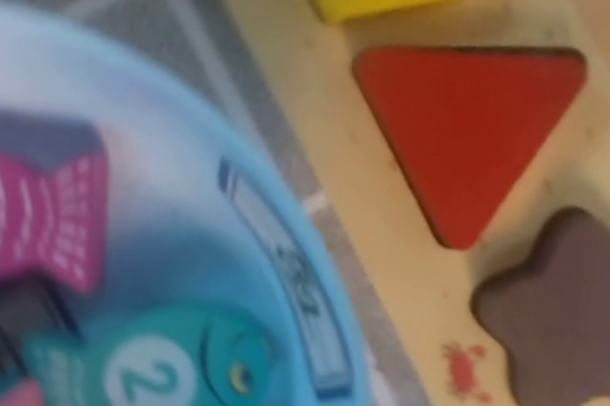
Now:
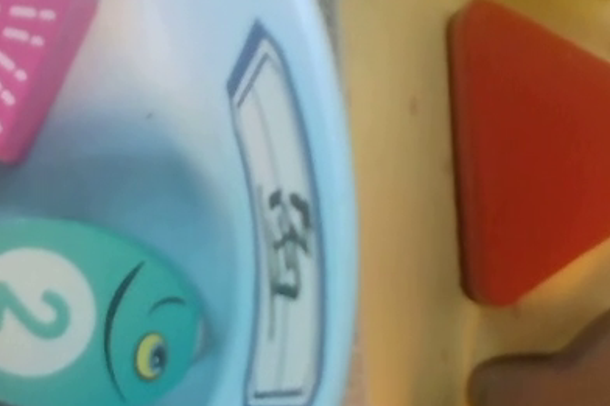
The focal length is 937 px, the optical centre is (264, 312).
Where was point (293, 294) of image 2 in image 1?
[315, 311]
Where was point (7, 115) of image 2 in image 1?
[83, 261]
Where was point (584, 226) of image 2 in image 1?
[503, 170]
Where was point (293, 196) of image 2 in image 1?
[290, 252]
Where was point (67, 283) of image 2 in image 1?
[166, 352]
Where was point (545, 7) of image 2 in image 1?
[416, 25]
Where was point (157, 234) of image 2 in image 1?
[212, 290]
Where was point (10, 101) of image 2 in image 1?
[81, 251]
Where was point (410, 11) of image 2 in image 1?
[322, 68]
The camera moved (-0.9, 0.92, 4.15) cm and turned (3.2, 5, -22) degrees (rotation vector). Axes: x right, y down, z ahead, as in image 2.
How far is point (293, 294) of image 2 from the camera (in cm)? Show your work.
Match in image 1: (315, 311)
Lens distortion: small
With the camera's turn undone = (315, 311) rotated by (-3.2, -5, 22) degrees = (222, 366)
Shift in y = 366 − 294 = 72 px
Pixels from centre = 366 − 312 = 54 px
Depth = (focal length × move down − pixels from centre × move ahead) ÷ shift = (937 × 0.92 − 54 × 4.15) ÷ 72 = (862.04 − 224.1) ÷ 72 = 637.94 ÷ 72 = 8.9 cm
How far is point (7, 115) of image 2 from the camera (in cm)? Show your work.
Match in image 1: (83, 261)
Lens distortion: small
With the camera's turn undone = (83, 261) rotated by (-3.2, -5, 22) degrees = (22, 231)
Shift in y = 231 − 115 = 116 px
Pixels from centre = 231 − 312 = -81 px
Depth = (focal length × move down − pixels from centre × move ahead) ÷ shift = (937 × 0.92 − (-81) × 4.15) ÷ 116 = (862.04 − (-336.15)) ÷ 116 = 1198.19 ÷ 116 = 10.3 cm
